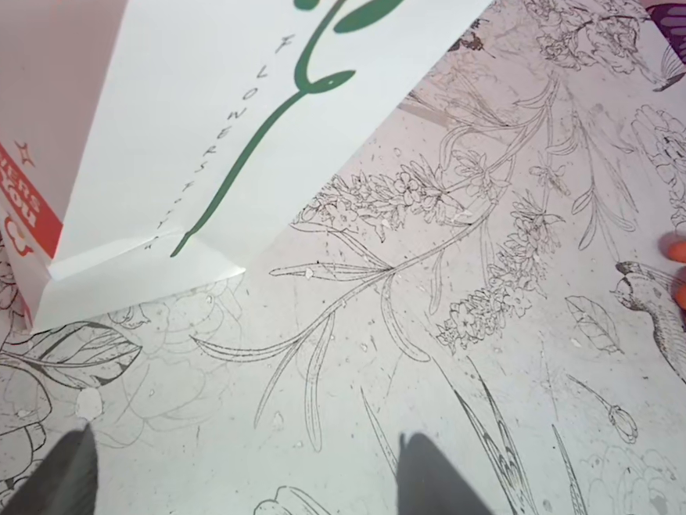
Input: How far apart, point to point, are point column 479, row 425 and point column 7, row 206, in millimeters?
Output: 269
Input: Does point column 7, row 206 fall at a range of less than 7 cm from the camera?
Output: no
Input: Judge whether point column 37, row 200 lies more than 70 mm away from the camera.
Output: yes
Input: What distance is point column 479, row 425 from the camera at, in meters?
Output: 0.330
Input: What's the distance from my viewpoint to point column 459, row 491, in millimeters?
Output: 89
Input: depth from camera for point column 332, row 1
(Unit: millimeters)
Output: 106
